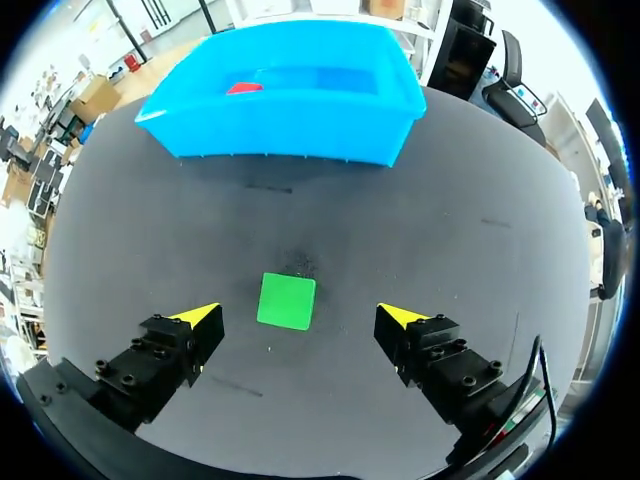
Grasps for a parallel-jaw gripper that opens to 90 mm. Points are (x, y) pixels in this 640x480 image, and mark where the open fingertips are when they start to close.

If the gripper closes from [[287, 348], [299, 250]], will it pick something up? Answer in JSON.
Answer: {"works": true}

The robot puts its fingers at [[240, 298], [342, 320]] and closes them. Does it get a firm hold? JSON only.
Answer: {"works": true}

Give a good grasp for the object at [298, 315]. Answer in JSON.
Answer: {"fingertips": [[253, 295], [333, 303]]}

